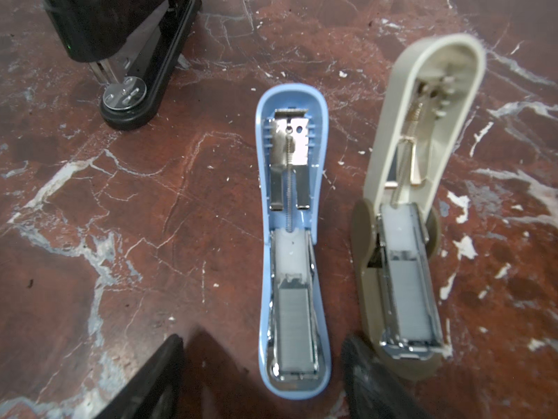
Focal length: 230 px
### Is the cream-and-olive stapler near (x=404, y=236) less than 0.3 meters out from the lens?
Yes

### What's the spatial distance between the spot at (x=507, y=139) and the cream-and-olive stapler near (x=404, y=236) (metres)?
Approximately 0.108 meters

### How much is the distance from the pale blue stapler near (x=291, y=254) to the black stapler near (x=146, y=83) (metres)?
Approximately 0.149 meters

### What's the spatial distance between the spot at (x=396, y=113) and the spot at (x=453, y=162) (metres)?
Approximately 0.084 meters

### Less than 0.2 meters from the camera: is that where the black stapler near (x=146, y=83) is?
Yes

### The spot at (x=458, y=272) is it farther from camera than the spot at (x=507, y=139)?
No

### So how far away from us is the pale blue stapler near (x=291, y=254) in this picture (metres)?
Approximately 0.101 meters

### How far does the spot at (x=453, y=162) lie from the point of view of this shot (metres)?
Approximately 0.143 meters

